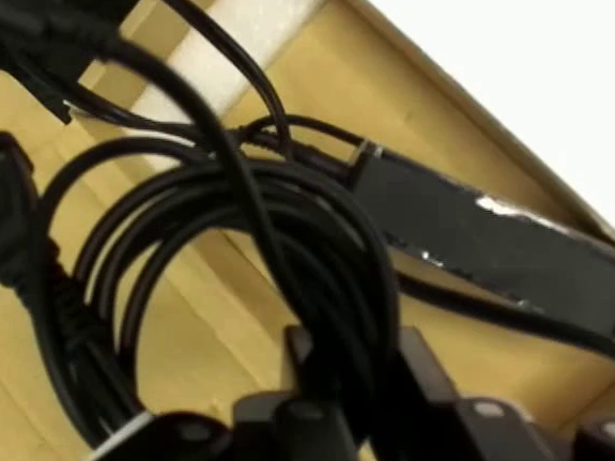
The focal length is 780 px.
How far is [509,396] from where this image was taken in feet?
1.123

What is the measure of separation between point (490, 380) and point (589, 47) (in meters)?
0.140

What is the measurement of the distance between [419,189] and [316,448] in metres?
0.208

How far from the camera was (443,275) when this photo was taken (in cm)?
34.9

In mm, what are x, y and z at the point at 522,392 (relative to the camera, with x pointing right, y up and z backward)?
(89, -69, -341)

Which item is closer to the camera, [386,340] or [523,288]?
[386,340]

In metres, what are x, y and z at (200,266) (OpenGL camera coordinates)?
(-0.043, -0.015, -0.314)

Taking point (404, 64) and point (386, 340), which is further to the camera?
point (404, 64)

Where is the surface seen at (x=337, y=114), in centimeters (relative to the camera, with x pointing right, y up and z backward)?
(1.2, 5.2, -36.3)

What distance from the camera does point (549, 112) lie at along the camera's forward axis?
13.39 inches

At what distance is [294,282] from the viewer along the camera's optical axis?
0.516ft

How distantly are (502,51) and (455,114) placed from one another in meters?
0.031

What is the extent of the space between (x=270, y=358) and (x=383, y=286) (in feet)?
0.507

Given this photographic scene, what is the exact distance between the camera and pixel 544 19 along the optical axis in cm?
34.0

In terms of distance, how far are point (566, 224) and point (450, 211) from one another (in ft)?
0.192

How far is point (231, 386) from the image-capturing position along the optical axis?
0.311 m

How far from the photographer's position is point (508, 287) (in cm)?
30.9

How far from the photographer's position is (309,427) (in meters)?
0.122

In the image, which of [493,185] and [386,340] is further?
[493,185]

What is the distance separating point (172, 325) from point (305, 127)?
0.360 ft

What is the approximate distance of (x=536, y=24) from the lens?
342mm
